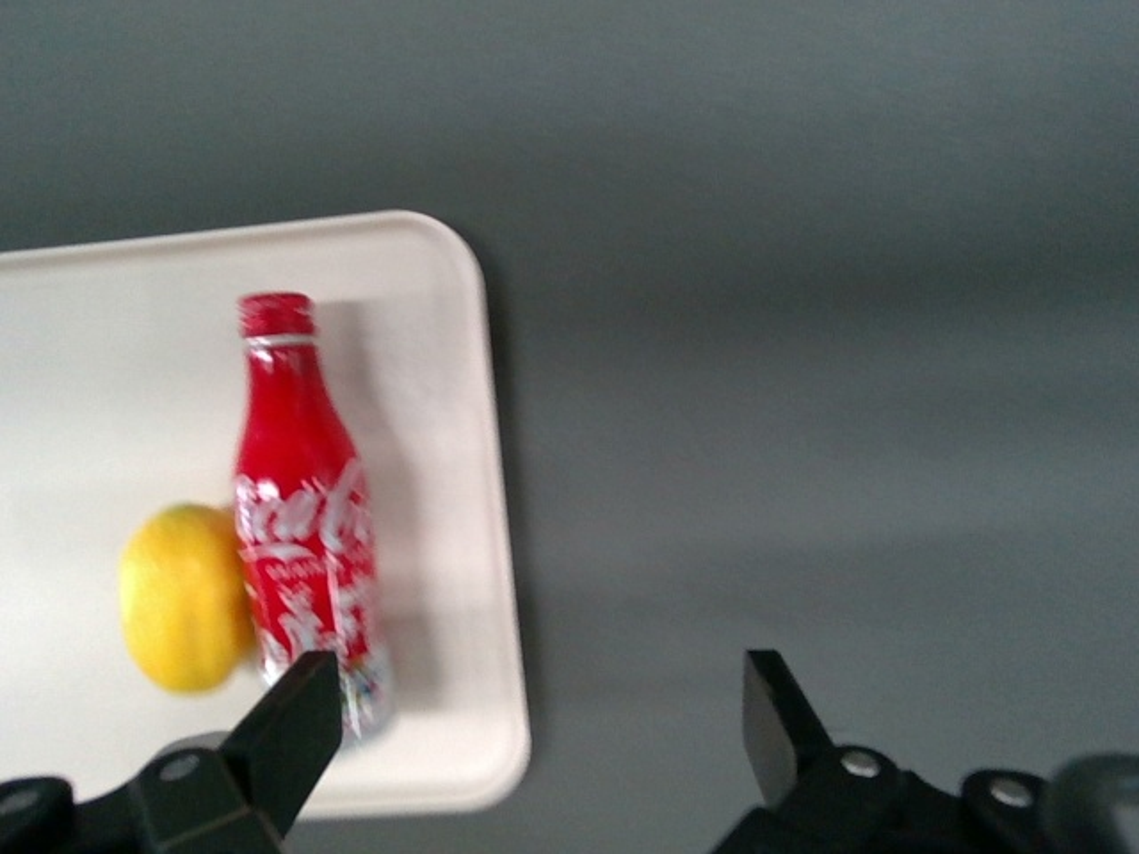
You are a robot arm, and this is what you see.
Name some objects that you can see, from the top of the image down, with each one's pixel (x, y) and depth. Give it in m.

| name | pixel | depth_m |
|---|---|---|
| white plastic tray | [123, 381] | 0.311 |
| red coca-cola bottle | [303, 518] | 0.261 |
| yellow lemon | [185, 618] | 0.268 |

